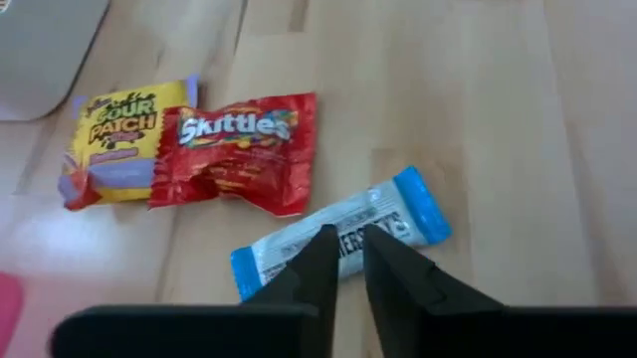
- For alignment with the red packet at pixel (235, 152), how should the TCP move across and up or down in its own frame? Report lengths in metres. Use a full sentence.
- To center the red packet at pixel (235, 152) on the tool axis, the gripper moves 0.050 m left and 0.017 m up.
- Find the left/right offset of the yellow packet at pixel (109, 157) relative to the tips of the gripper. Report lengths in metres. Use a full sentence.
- The left/right displacement of the yellow packet at pixel (109, 157) relative to the tool tip is 0.120 m left.
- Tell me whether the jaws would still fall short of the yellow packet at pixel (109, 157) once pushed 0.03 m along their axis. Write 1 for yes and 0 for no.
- 1
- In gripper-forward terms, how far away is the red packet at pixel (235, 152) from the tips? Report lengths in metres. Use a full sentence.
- Only counting the approach direction, the red packet at pixel (235, 152) is forward of the fingertip plane by 0.050 m.
